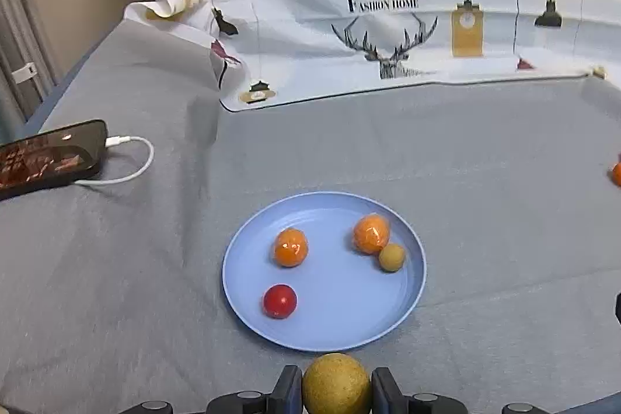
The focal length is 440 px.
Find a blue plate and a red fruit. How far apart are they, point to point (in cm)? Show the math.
Blue plate: at (349, 301), depth ≈ 42.3 cm
Red fruit: at (278, 299), depth ≈ 40.0 cm
Gap across the image ≈ 6.6 cm
Depth gap = 42.3 − 40.0 = 2.3 cm
Distance = √(gap across the image² + depth gap²) = √(6.6² + 2.3²) = 7.0 cm
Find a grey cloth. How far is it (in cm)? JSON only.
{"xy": [83, 304], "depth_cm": 28.3}
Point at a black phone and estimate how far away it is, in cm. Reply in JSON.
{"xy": [60, 156], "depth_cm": 32.2}
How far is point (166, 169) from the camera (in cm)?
42.4
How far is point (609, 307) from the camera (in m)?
0.410
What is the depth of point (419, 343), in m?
0.399
